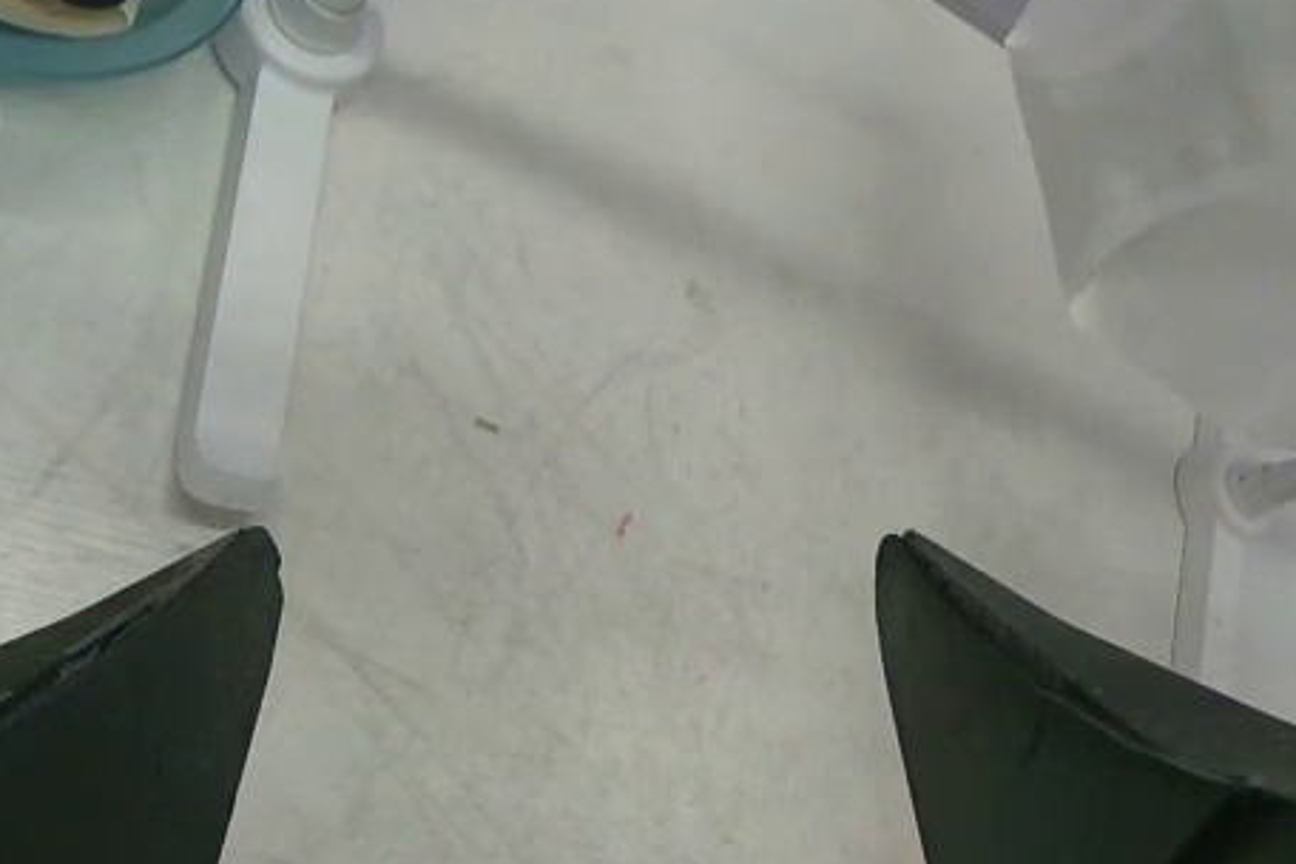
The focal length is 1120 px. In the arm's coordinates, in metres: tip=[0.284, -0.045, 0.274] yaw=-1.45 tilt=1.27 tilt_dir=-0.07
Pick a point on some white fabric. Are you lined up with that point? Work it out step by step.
White fabric: at (1271, 44)
Spot straight below the gripper: (178, 695)
Error right in the image ≈ 0.263 m
Error up in the image ≈ 0.206 m
Image right, in the arm's axes = (cos(yaw), sin(yaw)) = (cos(-1.45), sin(-1.45)) = (0.121, -0.993)
Image up, in the arm's axes = (-sin(yaw), cos(yaw)) = (0.993, 0.121)
Move = error right × image right + error up × image up = 0.263 × (0.121, -0.993) + 0.206 × (0.993, 0.121) = (0.236, -0.236) m
Target = tip + move = (0.284, -0.045) + (0.236, -0.236) = (0.520, -0.281) m
Distance to move = √(0.236² + (-0.236)²) = 0.334 m
Lined up (within 0.02 m)? 0.334 ≥ 0.02, so no
